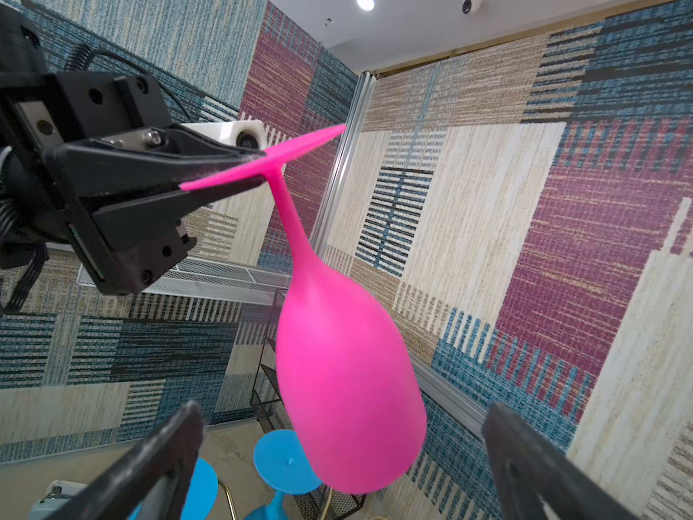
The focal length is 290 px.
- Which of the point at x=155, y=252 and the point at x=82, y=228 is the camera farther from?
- the point at x=155, y=252
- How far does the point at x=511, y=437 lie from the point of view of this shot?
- roughly 3 inches
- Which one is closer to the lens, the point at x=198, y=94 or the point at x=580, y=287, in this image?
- the point at x=580, y=287
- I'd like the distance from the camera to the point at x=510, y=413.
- roughly 3 inches
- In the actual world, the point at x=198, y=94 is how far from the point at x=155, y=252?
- roughly 22 inches
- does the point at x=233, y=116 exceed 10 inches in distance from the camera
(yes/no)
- yes
